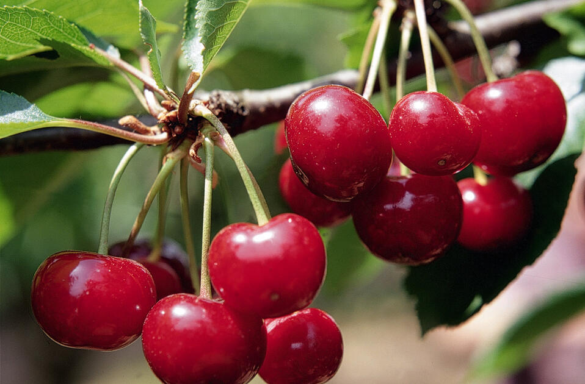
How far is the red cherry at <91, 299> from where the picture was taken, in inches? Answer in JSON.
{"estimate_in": 5.8}
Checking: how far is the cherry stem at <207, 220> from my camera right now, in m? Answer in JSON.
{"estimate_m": 0.149}
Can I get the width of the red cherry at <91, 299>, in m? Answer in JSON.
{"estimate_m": 0.022}
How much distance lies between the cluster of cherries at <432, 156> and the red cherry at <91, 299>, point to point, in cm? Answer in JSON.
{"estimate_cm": 6.6}
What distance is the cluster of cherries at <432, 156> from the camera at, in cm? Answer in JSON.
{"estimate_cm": 15.2}
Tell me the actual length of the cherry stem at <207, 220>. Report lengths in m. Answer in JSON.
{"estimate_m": 0.029}
